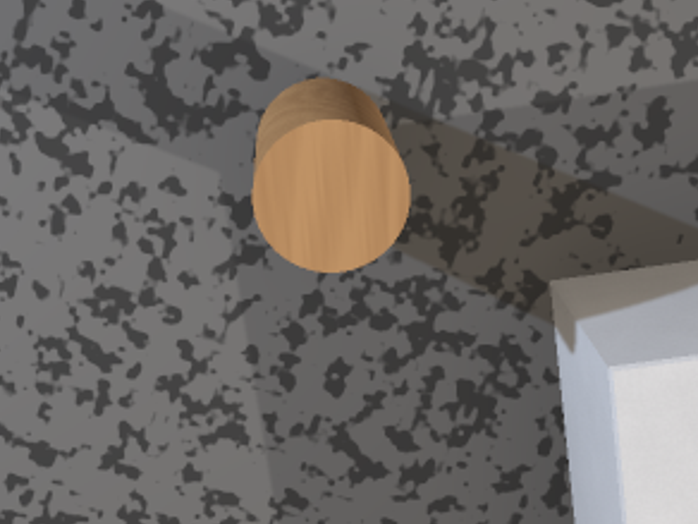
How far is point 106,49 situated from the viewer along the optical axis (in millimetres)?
305

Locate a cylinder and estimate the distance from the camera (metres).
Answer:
[328,178], 0.261 metres

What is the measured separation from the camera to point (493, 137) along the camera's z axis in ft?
1.040

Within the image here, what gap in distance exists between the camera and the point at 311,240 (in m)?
0.265

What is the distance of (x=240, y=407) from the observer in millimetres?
335

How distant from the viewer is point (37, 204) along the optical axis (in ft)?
1.035

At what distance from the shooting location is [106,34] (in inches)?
11.96

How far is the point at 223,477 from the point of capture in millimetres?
340
